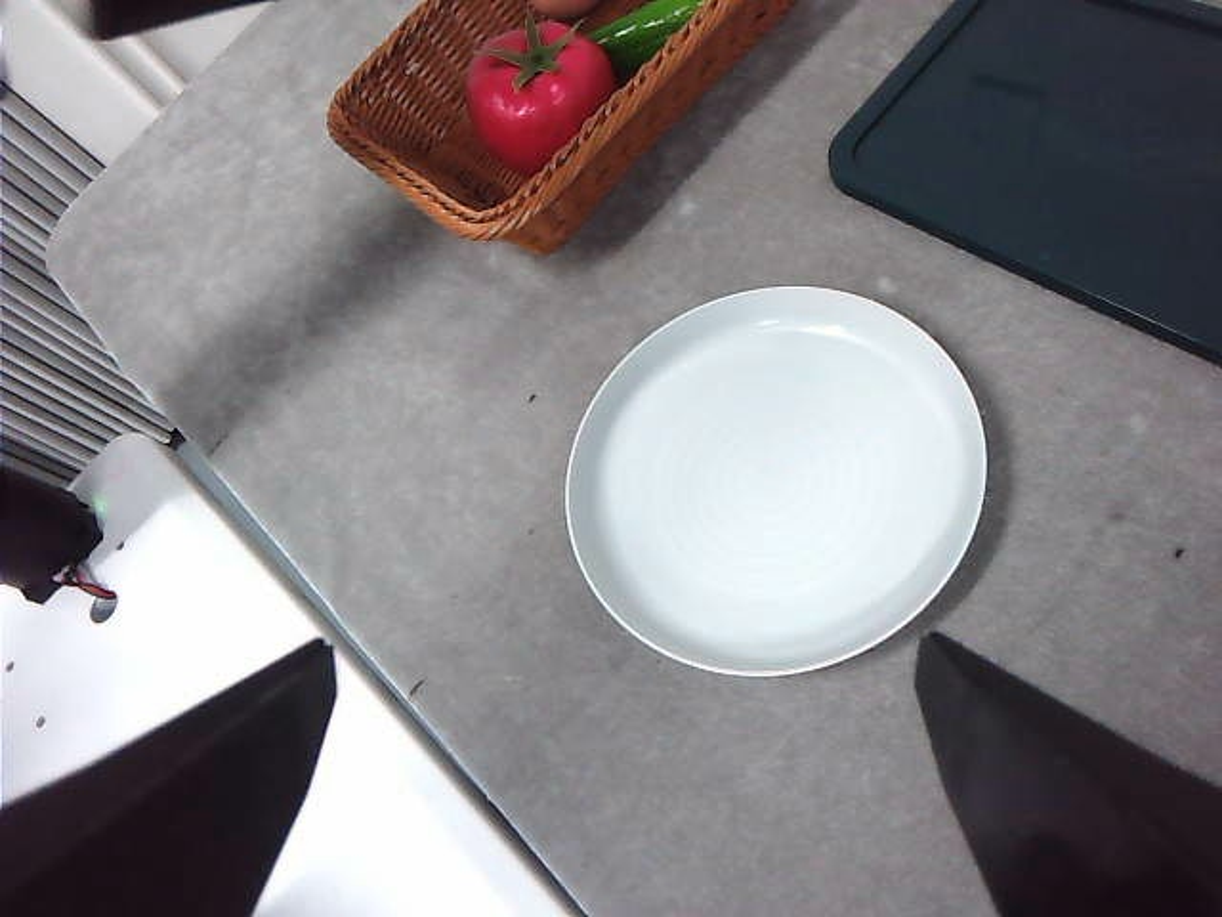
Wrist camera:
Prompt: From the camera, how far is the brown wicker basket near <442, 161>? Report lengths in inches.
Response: 22.0 in.

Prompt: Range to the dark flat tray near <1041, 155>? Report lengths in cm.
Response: 41.0 cm.

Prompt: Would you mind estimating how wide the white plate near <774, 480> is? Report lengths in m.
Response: 0.185 m.

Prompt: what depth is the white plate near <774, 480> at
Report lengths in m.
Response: 0.391 m.

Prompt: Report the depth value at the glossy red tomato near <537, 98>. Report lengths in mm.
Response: 460 mm.

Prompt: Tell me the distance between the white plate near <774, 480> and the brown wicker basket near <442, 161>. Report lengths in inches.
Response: 12.7 in.

